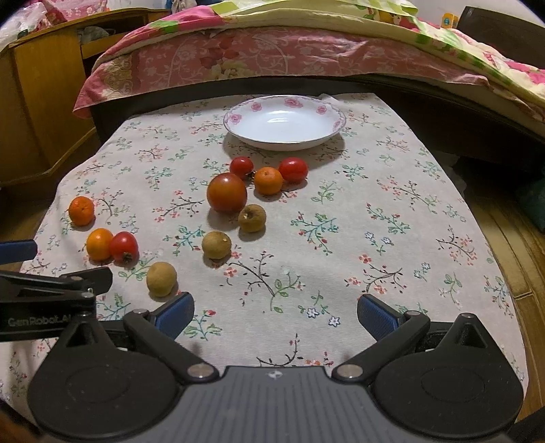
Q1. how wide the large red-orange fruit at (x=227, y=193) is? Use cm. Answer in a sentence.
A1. Measured across, the large red-orange fruit at (x=227, y=193) comes to 4.0 centimeters.

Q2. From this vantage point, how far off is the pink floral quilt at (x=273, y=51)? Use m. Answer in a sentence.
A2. The z-distance from the camera to the pink floral quilt at (x=273, y=51) is 0.406 meters.

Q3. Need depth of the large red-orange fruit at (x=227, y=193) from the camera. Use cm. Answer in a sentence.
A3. The depth of the large red-orange fruit at (x=227, y=193) is 23.4 centimeters.

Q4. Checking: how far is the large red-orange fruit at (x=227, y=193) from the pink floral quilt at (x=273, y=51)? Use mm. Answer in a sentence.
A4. From the large red-orange fruit at (x=227, y=193) to the pink floral quilt at (x=273, y=51) it is 370 millimeters.

